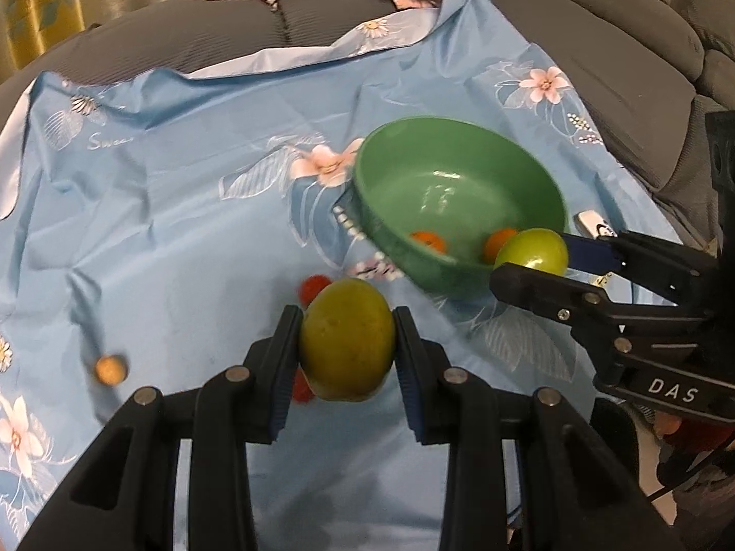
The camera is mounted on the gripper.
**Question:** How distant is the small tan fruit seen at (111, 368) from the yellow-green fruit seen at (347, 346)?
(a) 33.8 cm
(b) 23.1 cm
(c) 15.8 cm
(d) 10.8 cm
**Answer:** b

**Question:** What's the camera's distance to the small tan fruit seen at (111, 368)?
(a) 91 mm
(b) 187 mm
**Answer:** b

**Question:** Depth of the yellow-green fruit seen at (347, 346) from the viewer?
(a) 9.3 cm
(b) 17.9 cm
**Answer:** a

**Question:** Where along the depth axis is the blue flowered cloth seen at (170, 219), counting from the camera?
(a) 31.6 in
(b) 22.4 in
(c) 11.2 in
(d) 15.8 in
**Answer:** c

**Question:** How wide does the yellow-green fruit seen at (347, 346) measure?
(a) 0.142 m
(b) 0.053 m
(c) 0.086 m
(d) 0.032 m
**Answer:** d

